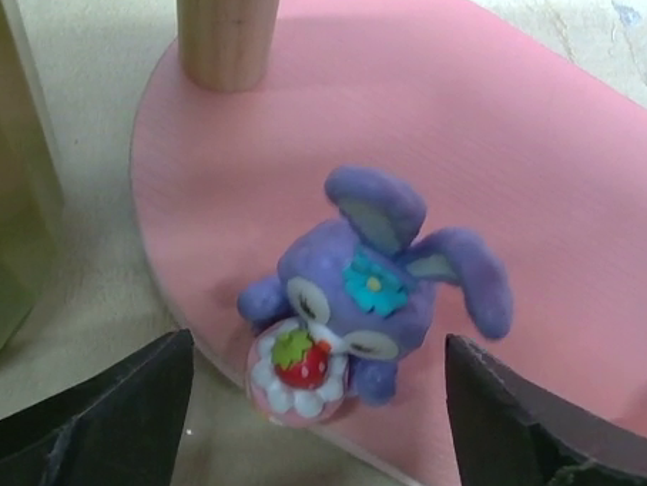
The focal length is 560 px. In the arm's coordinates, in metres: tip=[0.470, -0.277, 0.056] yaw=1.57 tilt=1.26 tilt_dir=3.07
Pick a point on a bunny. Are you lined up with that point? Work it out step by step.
Bunny: pixel (375, 292)
Spot straight below the gripper: (317, 342)
Gap right in the picture ≈ 0.004 m
Gap up in the picture ≈ 0.000 m
Picture right, in the arm's axes = (cos(yaw), sin(yaw)) = (cos(1.57), sin(1.57)) = (0.001, 1.000)
Picture up, in the arm's axes = (-sin(yaw), cos(yaw)) = (-1.000, 0.001)
Move = gap right * picture right + gap up * picture up = 0.004 * (0.001, 1.000) + 0.000 * (-1.000, 0.001) = (0.000, 0.004) m
Goal = tip + move = (0.470, -0.277) + (0.000, 0.004) = (0.470, -0.273) m
Length of the move = sqrt(0.000^2 + 0.004^2) = 0.004 m
Lined up (within 0.02 m)? 0.004 < 0.02, so yes
